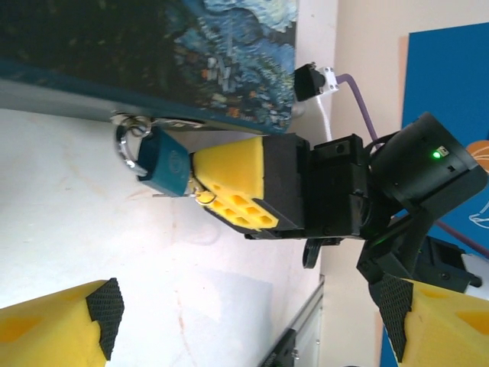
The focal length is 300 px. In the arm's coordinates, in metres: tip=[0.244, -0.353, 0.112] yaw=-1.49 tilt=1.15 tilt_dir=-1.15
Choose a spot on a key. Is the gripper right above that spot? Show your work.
Key: at (194, 186)
Where the gripper would land: (60, 250)
Gap right in the picture ≈ 0.053 m
Gap up in the picture ≈ 0.024 m
Picture right, in the arm's axes = (cos(yaw), sin(yaw)) = (cos(-1.49), sin(-1.49)) = (0.081, -0.997)
Picture up, in the arm's axes = (-sin(yaw), cos(yaw)) = (0.997, 0.081)
Move = gap right × picture right + gap up × picture up = 0.053 × (0.081, -0.997) + 0.024 × (0.997, 0.081) = (0.028, -0.051) m
Target = tip + move = (0.244, -0.353) + (0.028, -0.051) = (0.272, -0.404) m
Distance to move = √(0.028² + (-0.051)²) = 0.058 m
Lined up (within 0.02 m)? 0.058 ≥ 0.02, so no
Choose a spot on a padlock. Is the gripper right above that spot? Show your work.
Padlock: at (163, 161)
Where the gripper would land: (60, 250)
Gap right in the picture ≈ 0.028 m
Gap up in the picture ≈ 0.039 m
Picture right, in the arm's axes = (cos(yaw), sin(yaw)) = (cos(-1.49), sin(-1.49)) = (0.081, -0.997)
Picture up, in the arm's axes = (-sin(yaw), cos(yaw)) = (0.997, 0.081)
Move = gap right × picture right + gap up × picture up = 0.028 × (0.081, -0.997) + 0.039 × (0.997, 0.081) = (0.041, -0.025) m
Target = tip + move = (0.244, -0.353) + (0.041, -0.025) = (0.285, -0.378) m
Distance to move = √(0.041² + (-0.025)²) = 0.048 m
Lined up (within 0.02 m)? 0.048 ≥ 0.02, so no
